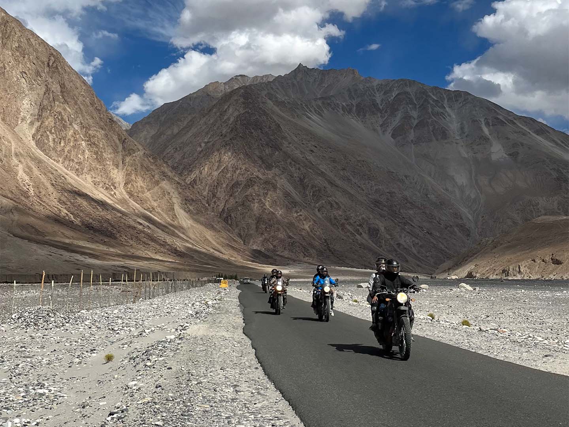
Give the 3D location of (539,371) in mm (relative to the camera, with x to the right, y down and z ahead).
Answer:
(4487, 2788, 9594)

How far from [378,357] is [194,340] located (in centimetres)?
571

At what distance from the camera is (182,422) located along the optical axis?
698 cm

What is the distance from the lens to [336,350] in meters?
12.1

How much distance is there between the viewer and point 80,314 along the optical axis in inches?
1011

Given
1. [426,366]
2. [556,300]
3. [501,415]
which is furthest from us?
[556,300]

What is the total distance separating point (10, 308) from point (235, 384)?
2448 cm

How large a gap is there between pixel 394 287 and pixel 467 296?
112ft

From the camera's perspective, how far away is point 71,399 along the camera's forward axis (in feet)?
31.2

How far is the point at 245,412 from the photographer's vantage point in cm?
746

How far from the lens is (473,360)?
10.8 m

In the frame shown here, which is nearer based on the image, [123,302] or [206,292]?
[123,302]

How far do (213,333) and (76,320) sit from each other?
8852 mm

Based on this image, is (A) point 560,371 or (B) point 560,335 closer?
(A) point 560,371

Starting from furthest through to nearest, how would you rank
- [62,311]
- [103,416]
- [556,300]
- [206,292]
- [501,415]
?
1. [206,292]
2. [556,300]
3. [62,311]
4. [103,416]
5. [501,415]

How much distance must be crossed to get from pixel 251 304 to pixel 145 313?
221 inches

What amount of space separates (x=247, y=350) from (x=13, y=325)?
11.8m

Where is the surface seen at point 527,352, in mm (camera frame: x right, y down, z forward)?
(5612, 3214, 12562)

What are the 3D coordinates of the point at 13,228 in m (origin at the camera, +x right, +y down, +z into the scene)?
(-36.69, 2.06, 73.75)

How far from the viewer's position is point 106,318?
2391 cm

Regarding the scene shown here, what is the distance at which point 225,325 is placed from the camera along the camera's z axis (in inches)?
736

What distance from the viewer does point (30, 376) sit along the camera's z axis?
11.8 metres
